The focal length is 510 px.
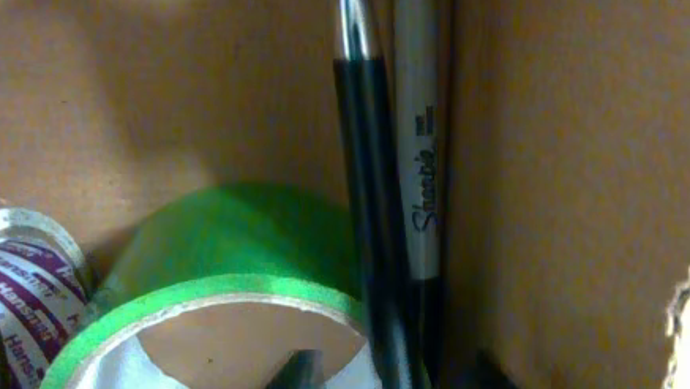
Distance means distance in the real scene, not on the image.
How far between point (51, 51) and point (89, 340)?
7.1cm

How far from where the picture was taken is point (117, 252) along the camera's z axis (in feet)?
0.507

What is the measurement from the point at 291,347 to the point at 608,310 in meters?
0.123

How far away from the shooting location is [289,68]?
0.452ft

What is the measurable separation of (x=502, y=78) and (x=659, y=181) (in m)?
0.052

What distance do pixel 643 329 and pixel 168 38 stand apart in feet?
0.399

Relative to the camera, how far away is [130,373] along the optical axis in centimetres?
16.2

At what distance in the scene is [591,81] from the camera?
0.234ft

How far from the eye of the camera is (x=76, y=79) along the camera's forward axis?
0.442ft

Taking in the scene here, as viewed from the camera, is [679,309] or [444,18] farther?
[444,18]

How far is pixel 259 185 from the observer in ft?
0.485

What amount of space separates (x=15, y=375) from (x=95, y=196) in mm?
59

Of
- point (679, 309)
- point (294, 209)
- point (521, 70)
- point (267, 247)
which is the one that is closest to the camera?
point (679, 309)

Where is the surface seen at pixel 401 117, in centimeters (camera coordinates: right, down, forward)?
(1.5, -2.0, 13.5)

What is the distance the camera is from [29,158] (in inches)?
5.58

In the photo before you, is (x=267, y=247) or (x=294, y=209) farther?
(x=294, y=209)

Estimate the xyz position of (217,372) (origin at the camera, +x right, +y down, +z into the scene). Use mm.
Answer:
(-42, 59, 176)

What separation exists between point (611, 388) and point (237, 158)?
10.9 cm

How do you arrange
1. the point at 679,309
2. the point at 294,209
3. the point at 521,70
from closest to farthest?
the point at 679,309
the point at 521,70
the point at 294,209

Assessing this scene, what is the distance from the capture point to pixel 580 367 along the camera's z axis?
78 millimetres

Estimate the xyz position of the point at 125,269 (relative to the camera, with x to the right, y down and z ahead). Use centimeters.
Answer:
(-5.3, 1.8, 13.0)

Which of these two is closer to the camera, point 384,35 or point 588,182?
point 588,182

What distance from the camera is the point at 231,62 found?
13.6 centimetres
